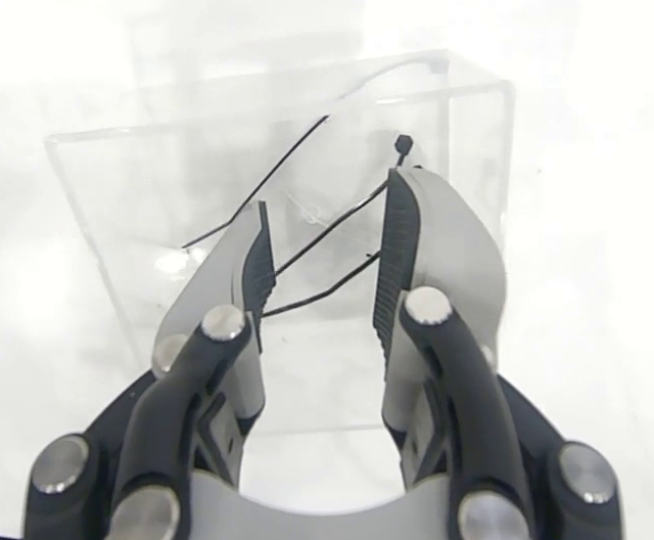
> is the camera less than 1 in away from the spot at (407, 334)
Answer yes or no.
no
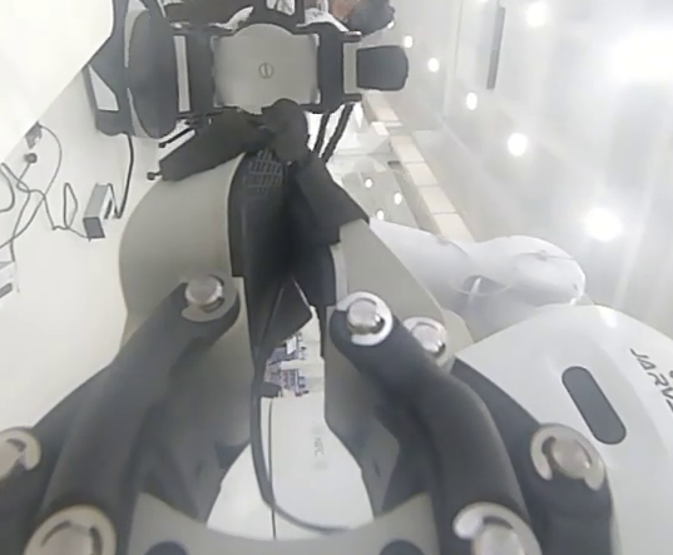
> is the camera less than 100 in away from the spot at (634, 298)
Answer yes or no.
no
